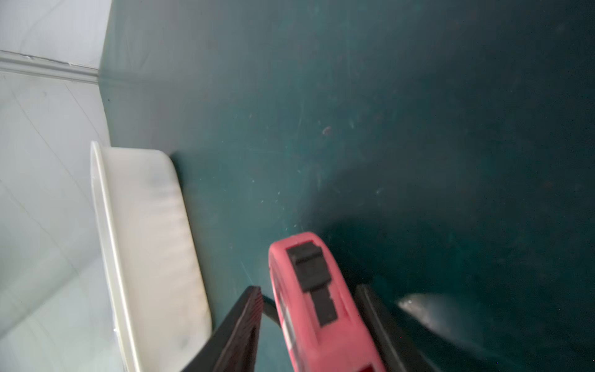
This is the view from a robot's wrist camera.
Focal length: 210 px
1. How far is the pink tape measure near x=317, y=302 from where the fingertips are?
~1.1 inches
